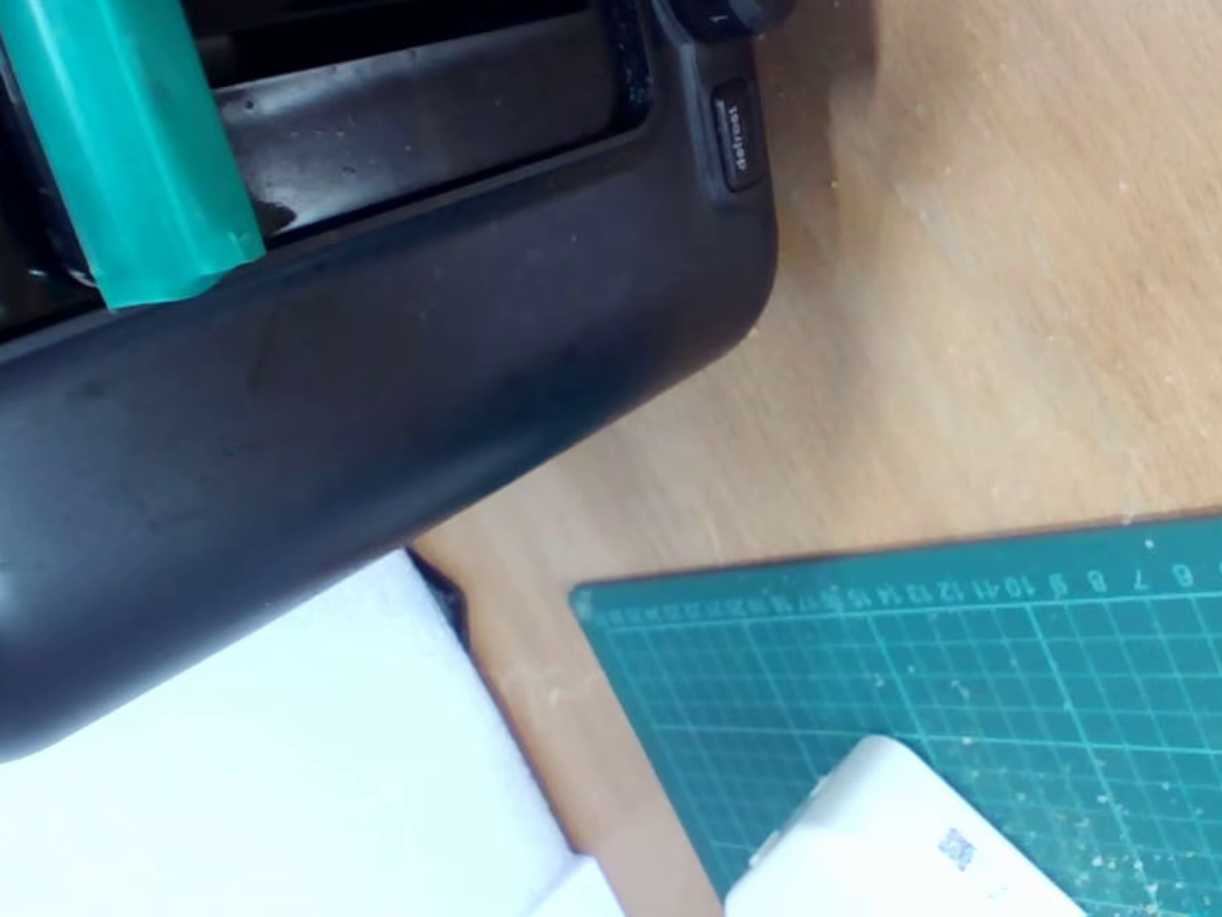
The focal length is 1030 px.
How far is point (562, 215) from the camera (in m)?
0.252
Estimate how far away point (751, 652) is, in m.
0.482
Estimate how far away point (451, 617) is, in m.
0.644
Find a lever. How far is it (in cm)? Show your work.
Pixel: (111, 103)
Edges: (23, 121), (199, 59)
Size in the image = √((199 - 23)² + (121 - 59)²) = 187 px
True size ≈ 2.9 cm
Distance from the camera = focal length × true size / size in the image = 1030 × 2.9 / 187 = 16.0 cm
